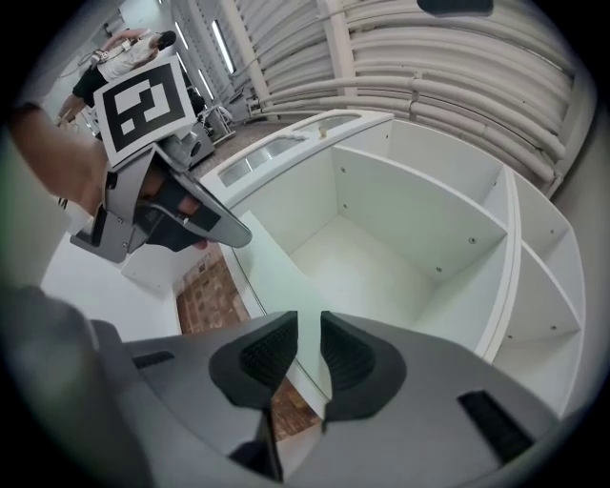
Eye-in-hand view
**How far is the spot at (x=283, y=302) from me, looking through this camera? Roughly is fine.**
14 centimeters

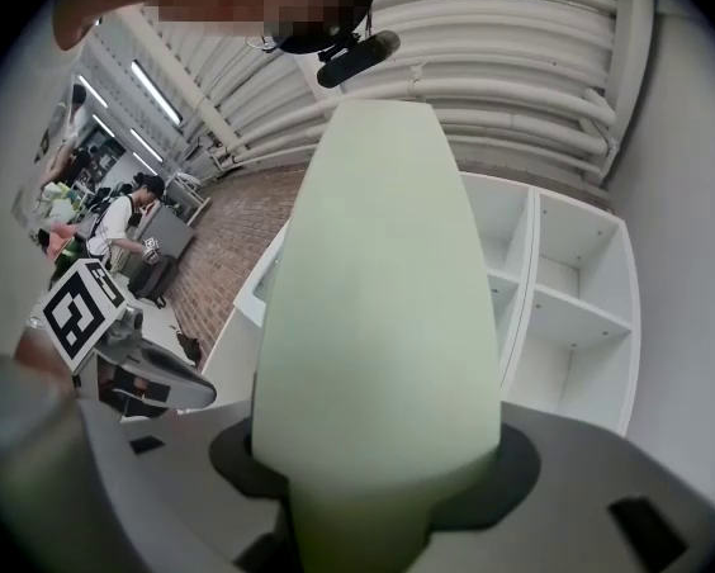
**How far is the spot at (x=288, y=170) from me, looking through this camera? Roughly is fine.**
185 centimeters

